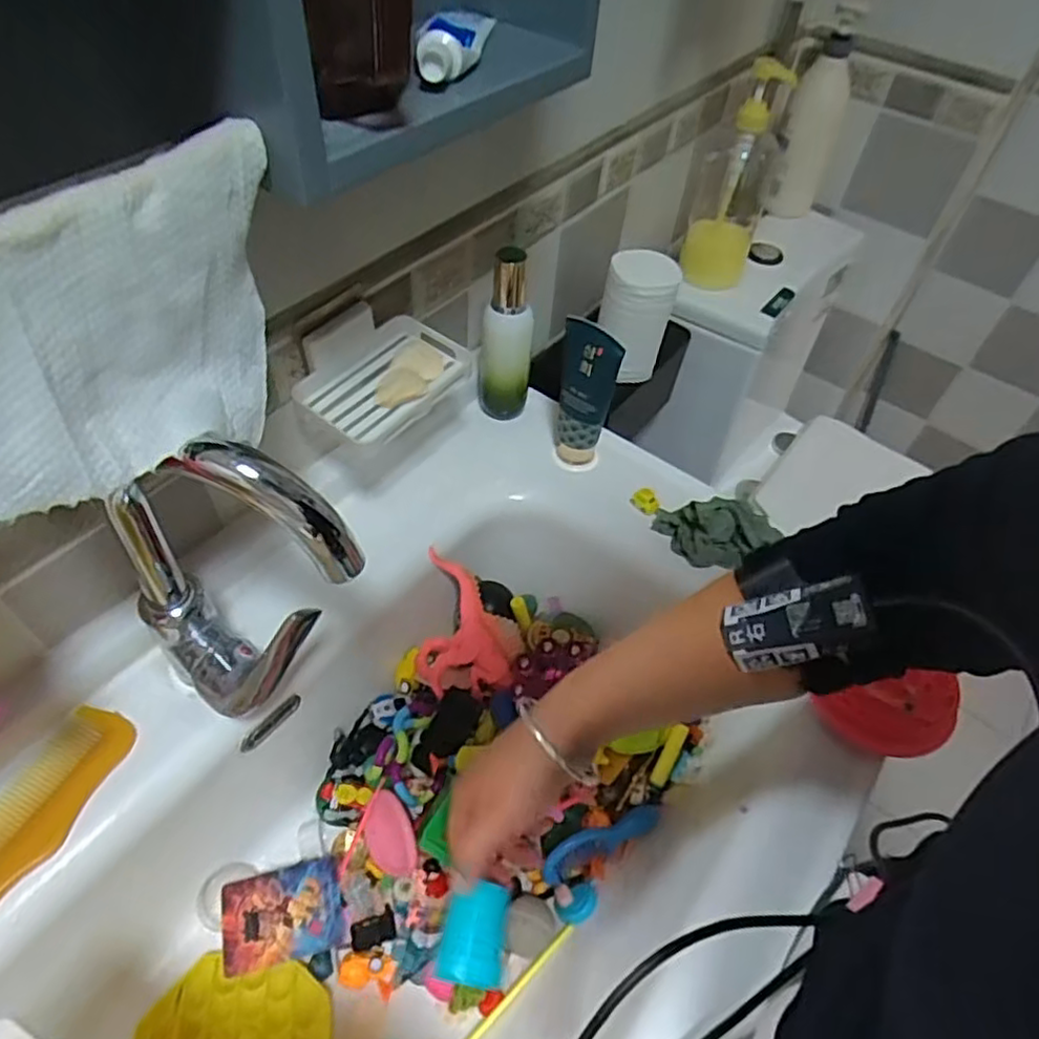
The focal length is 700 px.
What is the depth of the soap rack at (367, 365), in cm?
53.8
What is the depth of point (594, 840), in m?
0.536
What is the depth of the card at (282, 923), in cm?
51.6
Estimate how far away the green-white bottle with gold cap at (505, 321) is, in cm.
63.4
